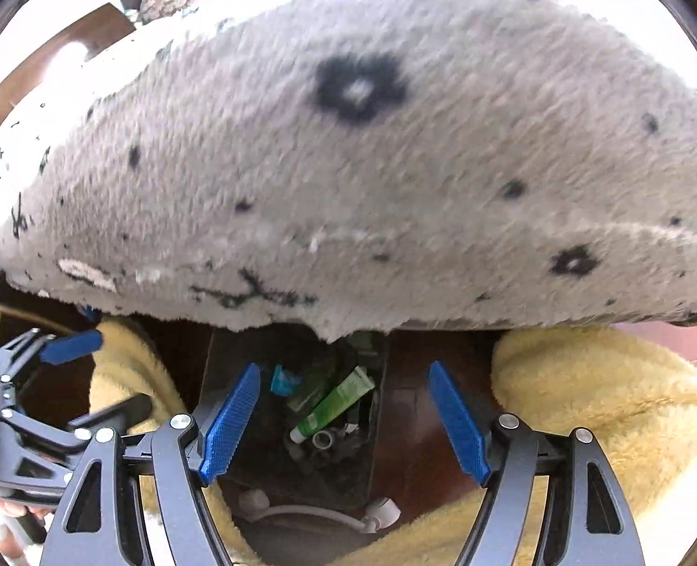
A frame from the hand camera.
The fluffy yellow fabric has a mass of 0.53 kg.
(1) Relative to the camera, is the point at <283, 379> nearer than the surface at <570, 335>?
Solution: nope
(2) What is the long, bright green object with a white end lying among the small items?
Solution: A squeeze tube
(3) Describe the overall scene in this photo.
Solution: A fuzzy grey cloth with dark flower and twig patterns fills the top of the view, with fluffy yellow fabric below it on both sides. Between them, a dark container holding a green tube and other small items sits on a dark reddish-brown surface, near a short white cable. Grey gripper fingers with blue pads reach in from the bottom and left edges.
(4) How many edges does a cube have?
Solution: 12
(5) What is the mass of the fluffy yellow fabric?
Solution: 0.53 kg
